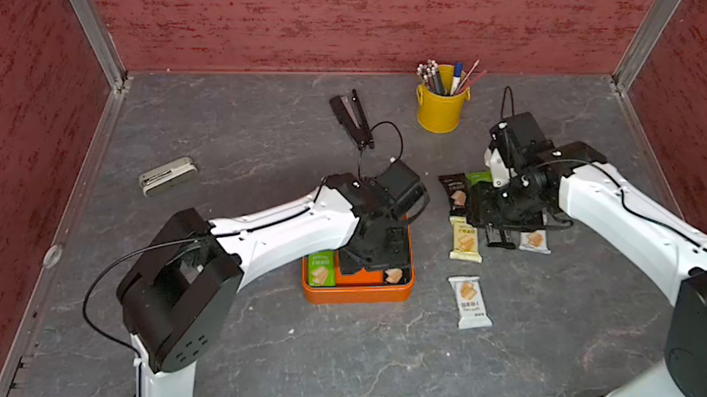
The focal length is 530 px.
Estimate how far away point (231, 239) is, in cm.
51.0
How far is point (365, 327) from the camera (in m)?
0.872
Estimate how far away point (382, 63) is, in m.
1.255
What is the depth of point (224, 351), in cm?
84.5
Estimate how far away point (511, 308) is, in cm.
89.4
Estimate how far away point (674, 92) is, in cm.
109.9
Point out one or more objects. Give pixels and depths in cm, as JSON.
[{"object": "white cookie pack bottom", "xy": [473, 312], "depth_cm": 87.6}, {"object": "yellow pen cup", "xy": [441, 114], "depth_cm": 110.9}, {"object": "pens in cup", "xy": [452, 78], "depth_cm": 109.4}]
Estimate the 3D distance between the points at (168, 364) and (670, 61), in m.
1.105
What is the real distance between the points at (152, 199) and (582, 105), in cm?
93.8
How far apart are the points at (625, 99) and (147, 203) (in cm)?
110.0
